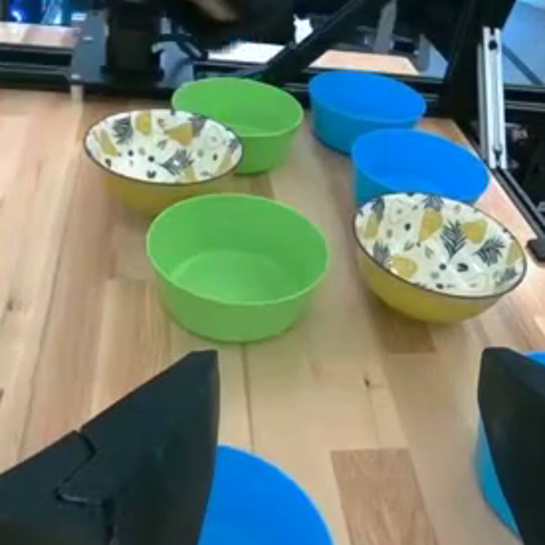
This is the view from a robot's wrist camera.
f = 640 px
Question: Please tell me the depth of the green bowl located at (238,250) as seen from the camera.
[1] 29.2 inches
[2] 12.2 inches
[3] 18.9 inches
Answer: 3

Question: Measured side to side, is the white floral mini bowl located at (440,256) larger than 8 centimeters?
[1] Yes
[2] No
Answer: 1

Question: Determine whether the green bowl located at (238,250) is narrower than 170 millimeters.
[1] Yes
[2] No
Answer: 1

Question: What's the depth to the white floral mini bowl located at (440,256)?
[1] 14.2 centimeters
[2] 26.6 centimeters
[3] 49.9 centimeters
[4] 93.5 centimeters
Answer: 3

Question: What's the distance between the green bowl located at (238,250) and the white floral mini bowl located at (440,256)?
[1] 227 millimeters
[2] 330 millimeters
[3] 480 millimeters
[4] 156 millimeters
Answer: 4

